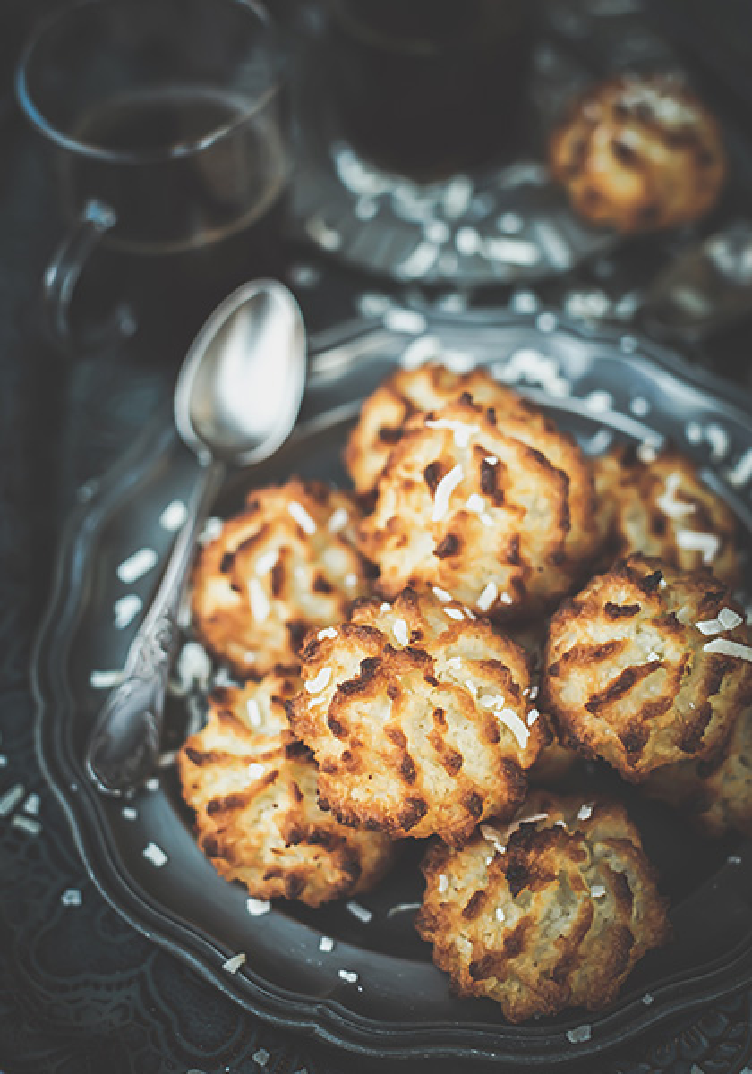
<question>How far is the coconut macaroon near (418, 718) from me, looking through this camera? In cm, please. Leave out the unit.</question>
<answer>33.6</answer>
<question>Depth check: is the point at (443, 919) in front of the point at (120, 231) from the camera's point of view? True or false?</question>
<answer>True</answer>
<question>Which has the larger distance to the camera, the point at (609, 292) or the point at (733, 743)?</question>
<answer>point at (609, 292)</answer>
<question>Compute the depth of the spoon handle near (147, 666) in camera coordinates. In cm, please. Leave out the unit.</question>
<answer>37.6</answer>
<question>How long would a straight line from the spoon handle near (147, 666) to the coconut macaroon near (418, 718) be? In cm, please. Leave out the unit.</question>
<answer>7.1</answer>
